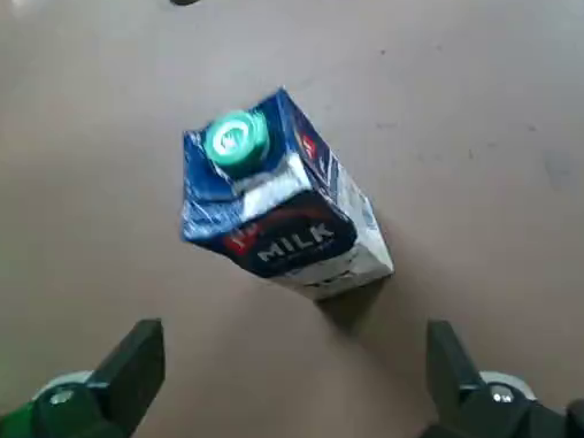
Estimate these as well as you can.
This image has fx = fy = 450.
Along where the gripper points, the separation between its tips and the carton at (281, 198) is 5 centimetres.
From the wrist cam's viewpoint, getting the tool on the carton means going up.
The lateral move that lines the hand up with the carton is 1 centimetre to the left.
